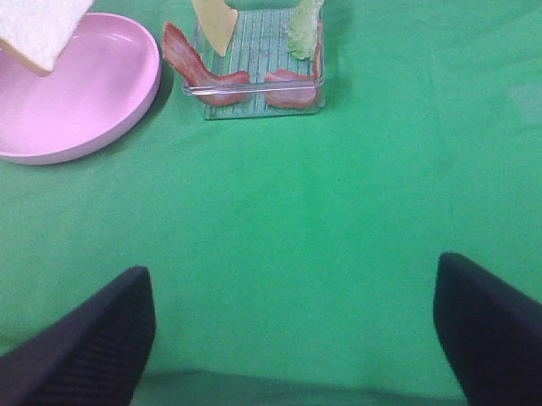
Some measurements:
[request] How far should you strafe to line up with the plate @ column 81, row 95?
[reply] left 0.208 meters
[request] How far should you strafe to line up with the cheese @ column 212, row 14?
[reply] left 0.070 meters
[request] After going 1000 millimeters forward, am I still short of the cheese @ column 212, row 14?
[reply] no
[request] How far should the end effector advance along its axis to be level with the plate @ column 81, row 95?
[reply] approximately 0.379 meters
